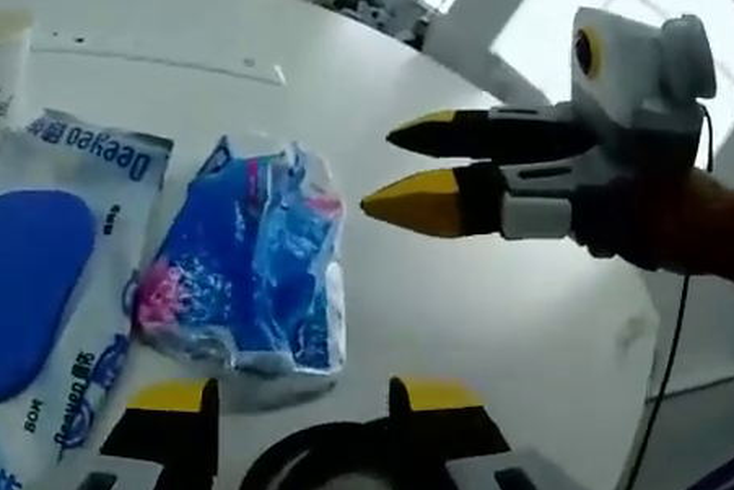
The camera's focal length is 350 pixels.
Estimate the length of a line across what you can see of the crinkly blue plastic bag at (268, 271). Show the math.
Real span ≈ 9.9 cm
Edges: (172, 223), (342, 309)
Span in the image = sqrt((342 - 172)^2 + (309 - 223)^2) = 191 px
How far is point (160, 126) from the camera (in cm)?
22.7
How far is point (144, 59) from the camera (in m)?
0.27
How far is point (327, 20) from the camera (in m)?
0.58
